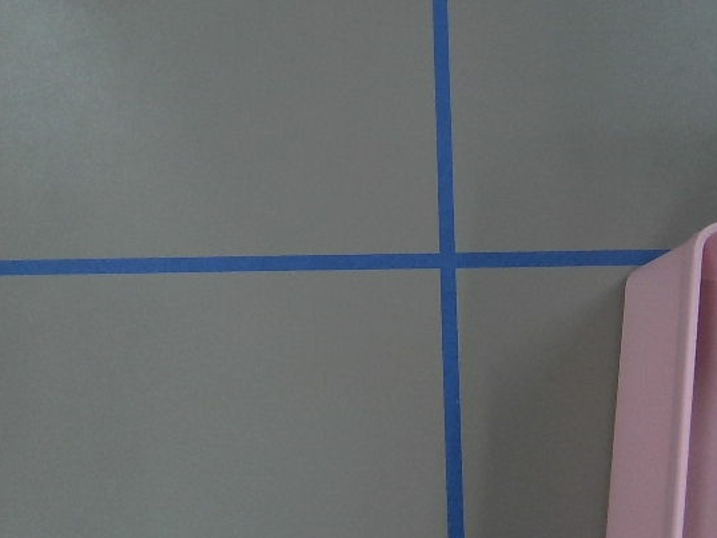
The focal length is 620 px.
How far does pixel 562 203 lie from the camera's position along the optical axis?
0.399 m

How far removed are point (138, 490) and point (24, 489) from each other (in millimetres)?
72

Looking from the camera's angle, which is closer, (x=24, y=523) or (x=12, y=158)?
(x=24, y=523)

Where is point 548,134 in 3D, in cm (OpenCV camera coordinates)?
(12.3, -8.7, 40.4)

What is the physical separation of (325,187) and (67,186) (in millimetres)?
169

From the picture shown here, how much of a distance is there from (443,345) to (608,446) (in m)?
0.117

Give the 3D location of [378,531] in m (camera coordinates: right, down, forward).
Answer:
(0.012, 0.160, 0.378)

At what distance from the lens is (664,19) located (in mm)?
412

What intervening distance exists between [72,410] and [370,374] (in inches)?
7.43

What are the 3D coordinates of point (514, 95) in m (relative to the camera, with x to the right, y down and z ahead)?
(0.102, -0.113, 0.407)

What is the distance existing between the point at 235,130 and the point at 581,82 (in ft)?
0.748

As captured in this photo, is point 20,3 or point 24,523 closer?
point 24,523

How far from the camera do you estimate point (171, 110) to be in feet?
1.342

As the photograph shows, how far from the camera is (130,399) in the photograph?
1.275 ft

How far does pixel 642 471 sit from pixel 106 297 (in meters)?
0.330

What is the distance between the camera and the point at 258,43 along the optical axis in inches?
16.27

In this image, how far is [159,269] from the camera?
39.8 cm

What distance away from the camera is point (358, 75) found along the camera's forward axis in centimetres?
41.0

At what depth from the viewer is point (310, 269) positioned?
0.397m

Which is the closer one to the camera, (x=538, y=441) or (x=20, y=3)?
(x=538, y=441)

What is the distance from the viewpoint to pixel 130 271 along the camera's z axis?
397 mm
